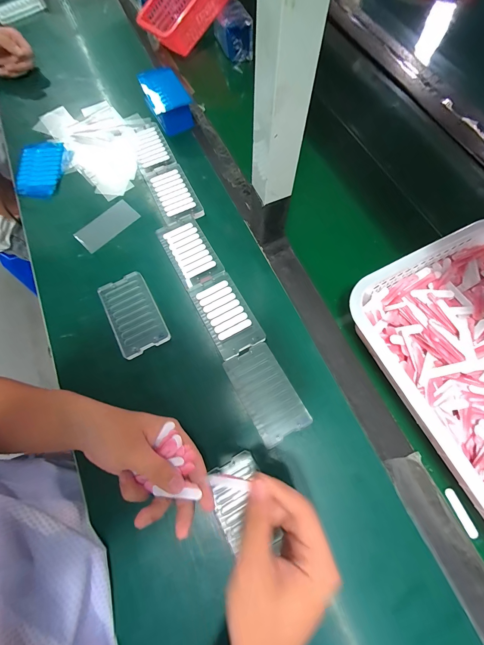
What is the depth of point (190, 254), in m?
0.45
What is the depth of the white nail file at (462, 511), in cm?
33.1
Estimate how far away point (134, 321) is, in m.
0.41
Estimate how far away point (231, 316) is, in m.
0.41
